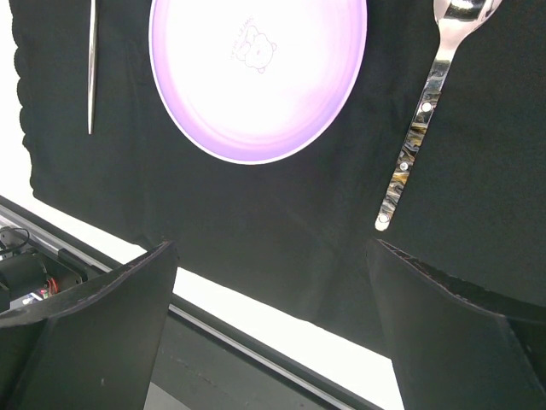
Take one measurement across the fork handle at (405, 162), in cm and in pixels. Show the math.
Real size ≈ 14.3 cm
Opposite edges: (380, 230), (447, 49)
Apparent size = √((447 - 380)² + (230 - 49)²) = 193 px
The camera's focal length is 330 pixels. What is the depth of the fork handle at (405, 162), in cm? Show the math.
Depth = focal length · real size / apparent size = 330 · 14.3 / 193 = 24.5 cm
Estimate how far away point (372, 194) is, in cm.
28.1
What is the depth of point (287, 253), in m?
0.331
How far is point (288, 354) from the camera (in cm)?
37.3
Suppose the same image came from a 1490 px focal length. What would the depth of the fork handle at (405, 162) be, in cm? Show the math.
Depth = focal length · real size / apparent size = 1490 · 14.3 / 193 = 110.4 cm
